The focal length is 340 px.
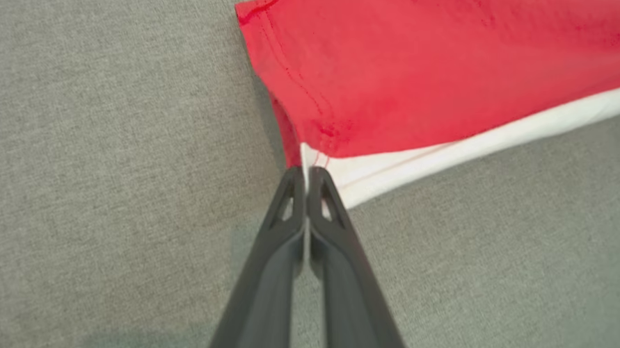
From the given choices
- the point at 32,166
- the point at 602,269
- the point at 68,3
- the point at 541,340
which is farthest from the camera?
the point at 602,269

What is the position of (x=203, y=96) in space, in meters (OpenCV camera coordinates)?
(-0.060, -0.044, 0.187)

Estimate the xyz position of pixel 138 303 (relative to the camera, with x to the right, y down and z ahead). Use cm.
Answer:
(-8.3, 6.3, 16.2)

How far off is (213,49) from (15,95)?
4.20 inches

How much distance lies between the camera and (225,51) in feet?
0.644

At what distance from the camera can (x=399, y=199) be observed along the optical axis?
20.4 centimetres

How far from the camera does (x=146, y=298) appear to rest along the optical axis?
163 millimetres

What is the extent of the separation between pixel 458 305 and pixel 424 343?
3.1 centimetres

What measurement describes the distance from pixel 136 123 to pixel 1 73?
7.6 centimetres

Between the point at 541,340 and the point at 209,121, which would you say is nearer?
the point at 209,121

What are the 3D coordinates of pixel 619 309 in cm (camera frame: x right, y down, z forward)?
(22.4, 9.8, 24.8)

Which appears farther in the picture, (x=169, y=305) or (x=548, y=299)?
(x=548, y=299)

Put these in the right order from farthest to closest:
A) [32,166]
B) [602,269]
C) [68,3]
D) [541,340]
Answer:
1. [602,269]
2. [541,340]
3. [68,3]
4. [32,166]

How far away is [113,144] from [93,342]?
0.096 m

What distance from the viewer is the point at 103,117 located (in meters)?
0.173

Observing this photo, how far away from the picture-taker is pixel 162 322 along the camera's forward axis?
0.164 m

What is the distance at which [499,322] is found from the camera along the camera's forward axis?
0.214 metres

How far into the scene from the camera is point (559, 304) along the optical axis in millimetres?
230

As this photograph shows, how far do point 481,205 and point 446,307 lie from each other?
0.220ft

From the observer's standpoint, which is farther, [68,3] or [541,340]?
[541,340]

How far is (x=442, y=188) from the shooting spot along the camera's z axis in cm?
21.2

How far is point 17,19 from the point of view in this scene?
0.174 m

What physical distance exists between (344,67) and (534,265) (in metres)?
0.178
